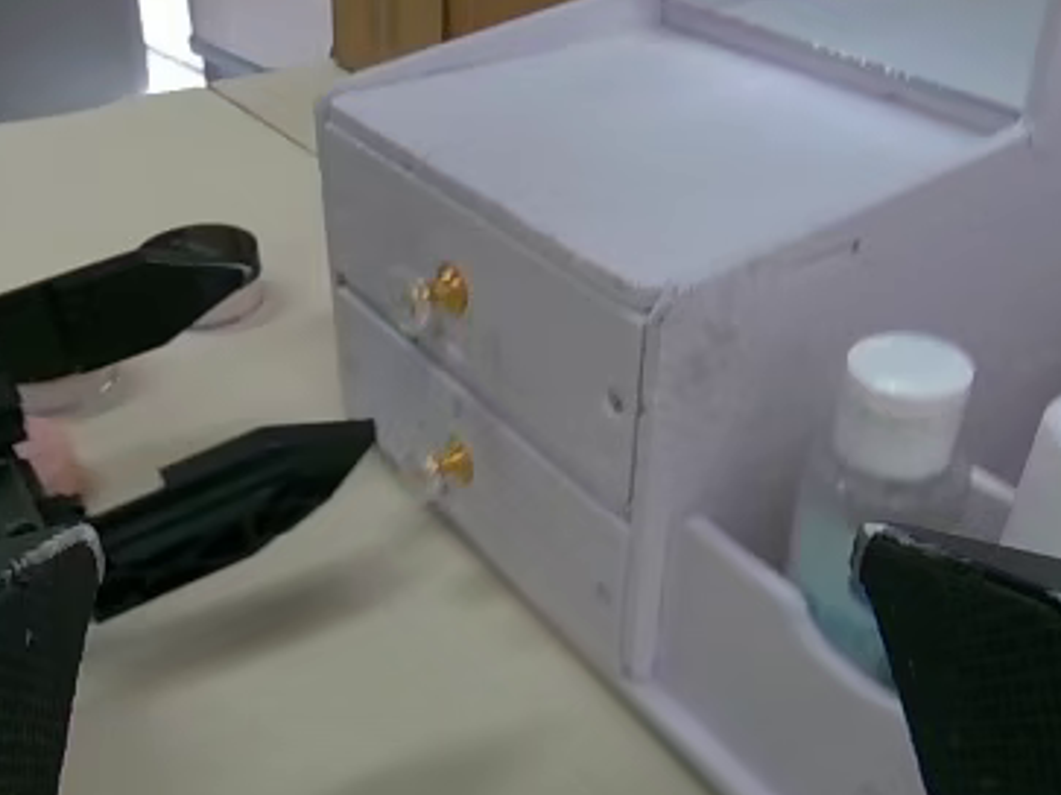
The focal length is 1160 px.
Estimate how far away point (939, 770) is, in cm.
9.0
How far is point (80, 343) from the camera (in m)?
0.304
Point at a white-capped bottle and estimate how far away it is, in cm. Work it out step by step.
Pixel: (884, 466)
Edges: (809, 472), (954, 525)
Span in the image = √((954 − 809)² + (525 − 472)²) = 154 px
Physical span ≈ 2.8 cm
Distance from the camera = focal length × physical span ÷ span in the image = 1160 × 2.8 ÷ 154 = 21.1 cm
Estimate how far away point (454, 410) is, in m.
0.323
